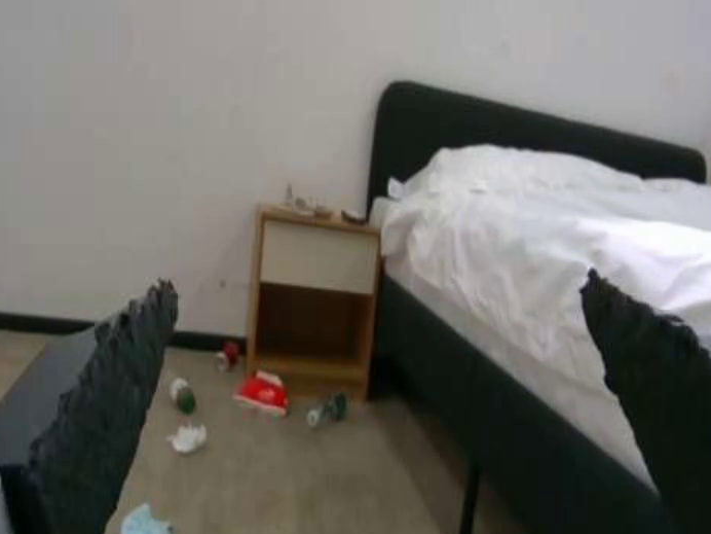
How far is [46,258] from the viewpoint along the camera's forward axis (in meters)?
1.69

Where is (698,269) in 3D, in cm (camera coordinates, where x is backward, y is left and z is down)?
(-58.4, -39.4, 0.2)

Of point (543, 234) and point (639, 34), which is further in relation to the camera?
point (639, 34)

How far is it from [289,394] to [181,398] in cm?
35.6

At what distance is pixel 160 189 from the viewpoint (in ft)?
5.77

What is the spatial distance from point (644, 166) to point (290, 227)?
1564 millimetres

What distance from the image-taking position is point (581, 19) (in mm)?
2038

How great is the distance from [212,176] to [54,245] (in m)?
0.56

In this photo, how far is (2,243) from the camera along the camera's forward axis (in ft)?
5.43

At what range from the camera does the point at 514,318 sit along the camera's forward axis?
86.4 cm

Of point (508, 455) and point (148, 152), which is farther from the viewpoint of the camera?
point (148, 152)

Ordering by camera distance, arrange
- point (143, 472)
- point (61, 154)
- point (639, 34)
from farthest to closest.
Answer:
point (639, 34), point (61, 154), point (143, 472)

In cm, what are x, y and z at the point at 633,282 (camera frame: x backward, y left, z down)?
(-65.1, -35.7, 1.5)

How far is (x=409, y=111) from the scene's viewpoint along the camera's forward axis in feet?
6.17

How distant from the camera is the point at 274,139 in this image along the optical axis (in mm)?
1828

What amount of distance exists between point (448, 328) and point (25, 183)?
4.759 feet

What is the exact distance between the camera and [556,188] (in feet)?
5.22

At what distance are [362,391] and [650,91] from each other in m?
1.56

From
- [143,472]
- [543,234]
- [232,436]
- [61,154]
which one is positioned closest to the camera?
[543,234]

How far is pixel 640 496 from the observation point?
0.63 m

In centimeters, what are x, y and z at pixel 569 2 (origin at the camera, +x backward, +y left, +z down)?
(-201.8, -83.7, -77.5)

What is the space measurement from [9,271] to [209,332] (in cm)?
68.1

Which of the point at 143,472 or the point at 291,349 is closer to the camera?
the point at 143,472
